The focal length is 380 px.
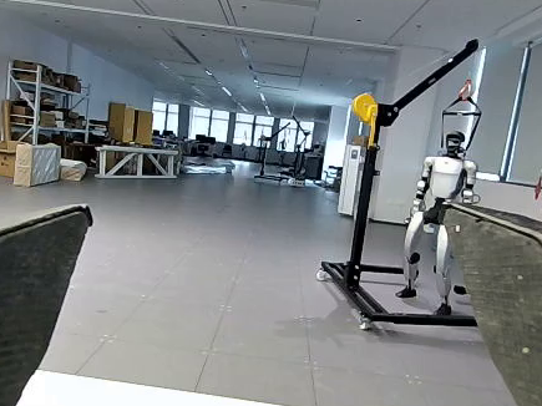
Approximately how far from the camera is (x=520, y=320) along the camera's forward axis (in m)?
0.071

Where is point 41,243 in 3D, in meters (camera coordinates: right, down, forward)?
(-0.045, 0.008, 0.073)

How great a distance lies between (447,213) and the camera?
0.096 metres

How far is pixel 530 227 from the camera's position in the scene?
0.070 metres

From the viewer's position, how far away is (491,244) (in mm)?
79

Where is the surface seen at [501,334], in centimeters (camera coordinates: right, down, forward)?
(4.5, 2.6, 7.6)

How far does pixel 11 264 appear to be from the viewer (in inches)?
2.54

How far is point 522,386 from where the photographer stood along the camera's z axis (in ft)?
0.233

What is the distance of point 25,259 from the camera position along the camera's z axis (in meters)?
0.068

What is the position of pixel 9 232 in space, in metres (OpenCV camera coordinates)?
(-0.045, 0.005, 0.065)

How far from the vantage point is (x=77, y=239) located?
3.47 inches

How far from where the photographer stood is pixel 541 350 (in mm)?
66
